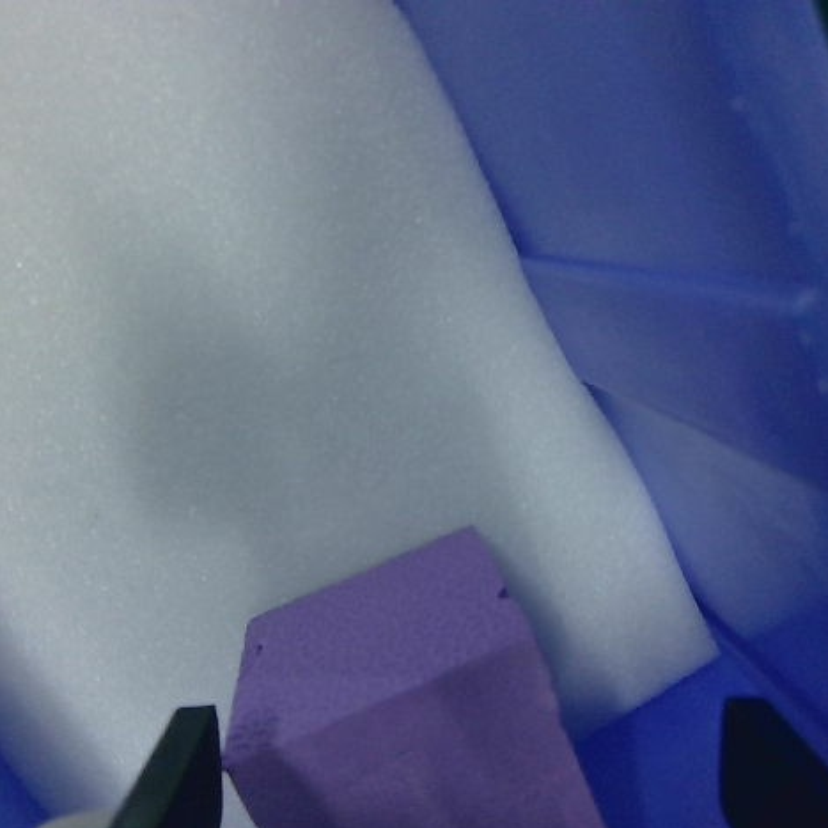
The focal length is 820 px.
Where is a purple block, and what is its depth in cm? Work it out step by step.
Location: (414, 710)
Edge pixels: (242, 799), (551, 685)
Span in pixels = √((551 − 242)² + (799 − 685)²) = 329 px
Physical span ≈ 5.9 cm
Depth = focal length × physical span / span in pixels = 820 × 5.9 / 329 = 14.7 cm
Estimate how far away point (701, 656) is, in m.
0.220
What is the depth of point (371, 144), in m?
0.184
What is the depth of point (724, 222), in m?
0.097
